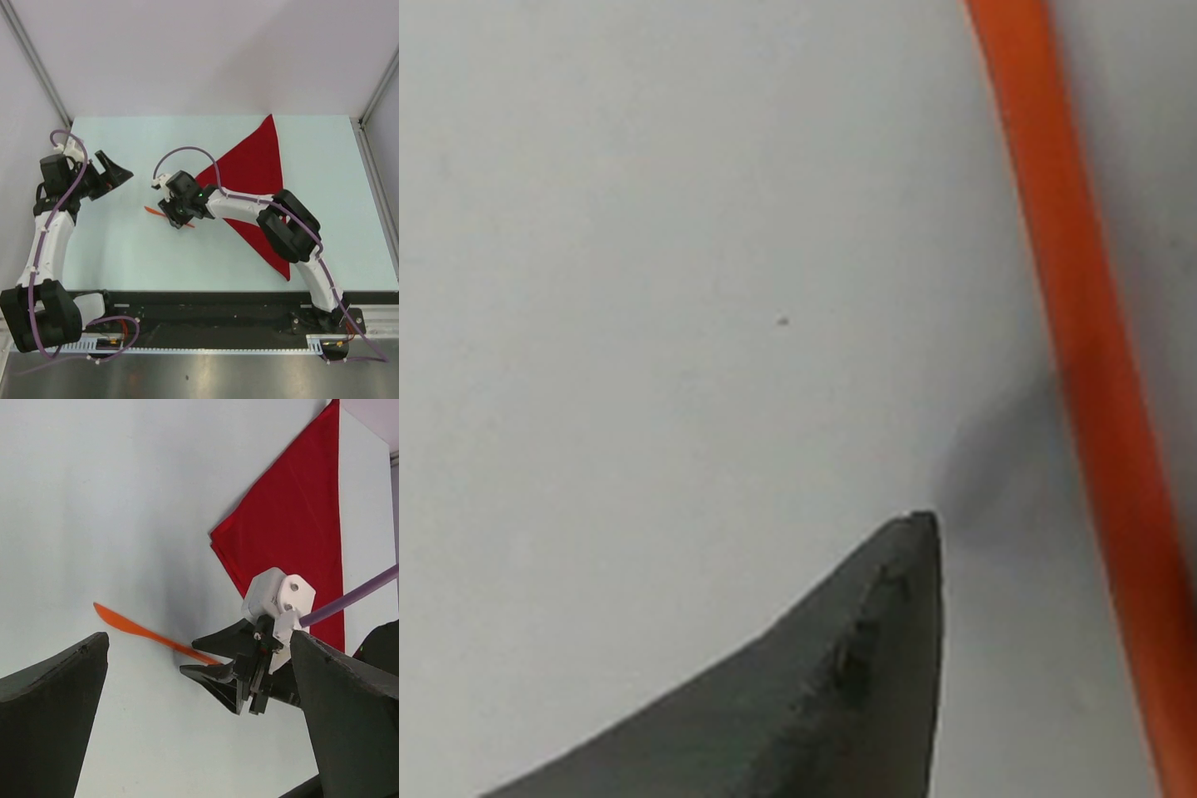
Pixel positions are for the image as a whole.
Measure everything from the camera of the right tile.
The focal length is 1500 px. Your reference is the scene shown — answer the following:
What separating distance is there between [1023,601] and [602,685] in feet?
0.17

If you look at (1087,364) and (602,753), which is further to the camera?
(1087,364)

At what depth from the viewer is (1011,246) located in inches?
6.29

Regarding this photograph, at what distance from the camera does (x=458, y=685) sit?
0.633 ft

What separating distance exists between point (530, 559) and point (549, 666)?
0.01 m

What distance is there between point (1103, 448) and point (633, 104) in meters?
0.06

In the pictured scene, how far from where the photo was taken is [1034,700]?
0.17 meters

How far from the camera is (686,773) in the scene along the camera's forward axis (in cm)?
8.7

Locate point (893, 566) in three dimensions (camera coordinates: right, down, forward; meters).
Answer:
(0.008, 0.014, 0.127)

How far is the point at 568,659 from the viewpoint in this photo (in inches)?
7.38

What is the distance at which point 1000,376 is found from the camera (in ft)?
0.54

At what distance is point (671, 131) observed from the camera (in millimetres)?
169

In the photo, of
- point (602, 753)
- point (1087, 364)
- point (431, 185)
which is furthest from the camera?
point (431, 185)

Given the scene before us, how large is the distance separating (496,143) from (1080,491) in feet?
0.25

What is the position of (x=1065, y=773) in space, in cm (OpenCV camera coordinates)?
(3.1, 4.3, 17.1)

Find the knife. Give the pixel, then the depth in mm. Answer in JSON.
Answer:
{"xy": [1003, 28], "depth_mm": 152}

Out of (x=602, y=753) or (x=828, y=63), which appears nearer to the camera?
(x=602, y=753)

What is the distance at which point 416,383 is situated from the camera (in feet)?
0.61
